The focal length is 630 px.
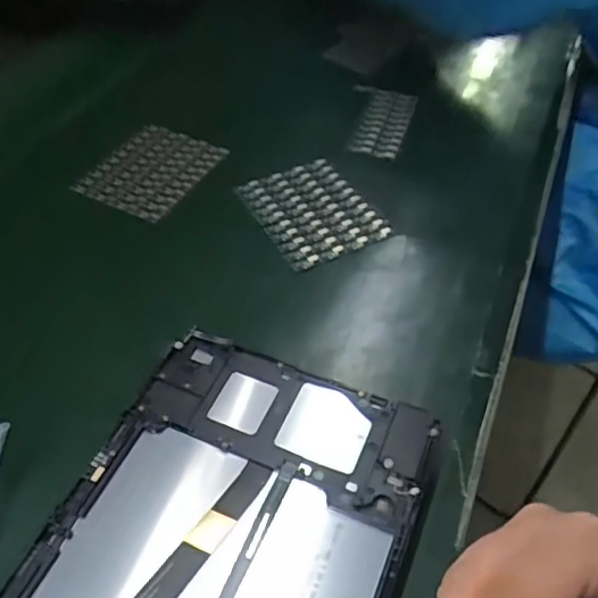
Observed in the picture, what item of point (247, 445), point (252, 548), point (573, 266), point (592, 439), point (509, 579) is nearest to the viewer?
point (509, 579)

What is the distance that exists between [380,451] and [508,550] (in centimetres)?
10.7

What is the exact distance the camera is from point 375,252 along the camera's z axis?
43.1 centimetres

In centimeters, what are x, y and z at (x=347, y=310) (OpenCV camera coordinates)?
(3.0, 0.7, 39.7)

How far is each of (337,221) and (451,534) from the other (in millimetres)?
232

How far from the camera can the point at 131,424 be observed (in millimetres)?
316

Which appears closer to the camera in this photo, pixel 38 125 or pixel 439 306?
pixel 439 306

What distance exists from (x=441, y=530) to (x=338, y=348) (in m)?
0.120

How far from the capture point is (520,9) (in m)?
0.505

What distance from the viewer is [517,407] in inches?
46.32

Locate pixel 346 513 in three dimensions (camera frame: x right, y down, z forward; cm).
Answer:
(2.1, 9.7, 28.7)

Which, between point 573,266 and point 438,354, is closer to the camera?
point 438,354

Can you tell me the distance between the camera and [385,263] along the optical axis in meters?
0.422

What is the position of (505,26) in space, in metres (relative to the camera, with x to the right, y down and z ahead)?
(0.183, -0.242, 0.561)

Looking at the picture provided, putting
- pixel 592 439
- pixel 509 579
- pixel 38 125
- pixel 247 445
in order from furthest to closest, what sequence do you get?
pixel 592 439
pixel 38 125
pixel 247 445
pixel 509 579

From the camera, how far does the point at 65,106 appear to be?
731 mm

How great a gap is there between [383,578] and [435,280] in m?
0.198

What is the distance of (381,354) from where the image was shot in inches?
14.99

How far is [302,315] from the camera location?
39.4cm

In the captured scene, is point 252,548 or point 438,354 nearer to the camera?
point 252,548

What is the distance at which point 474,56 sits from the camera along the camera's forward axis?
58.4cm

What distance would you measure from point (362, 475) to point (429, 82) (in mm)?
385

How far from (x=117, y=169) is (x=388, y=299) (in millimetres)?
233
